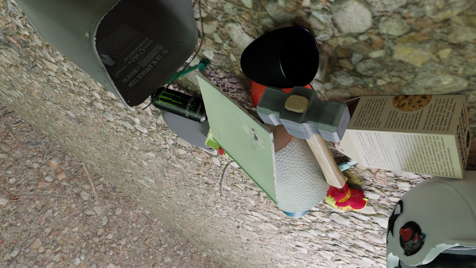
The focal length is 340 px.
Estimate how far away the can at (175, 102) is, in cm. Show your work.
Edges: (150, 96), (206, 114)
Physical size across the line of sight: about 13.6 cm
Apparent size = sqrt((206 - 150)^2 + (114 - 96)^2) = 59 px
Distance from the camera = focal length * physical size / apparent size = 340 * 13.6 / 59 = 78.4 cm
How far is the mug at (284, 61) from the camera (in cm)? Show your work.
Edges: (240, 57), (319, 57)
Physical size across the line of sight: about 11.9 cm
Apparent size = 319 - 240 = 79 px
Distance from the camera = focal length * physical size / apparent size = 340 * 11.9 / 79 = 51.2 cm
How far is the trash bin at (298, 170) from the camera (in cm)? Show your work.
Edges: (283, 127), (292, 214)
Physical size across the line of sight: about 18.3 cm
Apparent size = sqrt((292 - 283)^2 + (214 - 127)^2) = 87 px
Distance from the camera = focal length * physical size / apparent size = 340 * 18.3 / 87 = 71.5 cm
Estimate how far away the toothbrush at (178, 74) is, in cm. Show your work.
Edges: (163, 84), (209, 61)
Physical size across the line of sight: about 11.0 cm
Apparent size = sqrt((209 - 163)^2 + (84 - 61)^2) = 51 px
Distance from the camera = focal length * physical size / apparent size = 340 * 11.0 / 51 = 73.3 cm
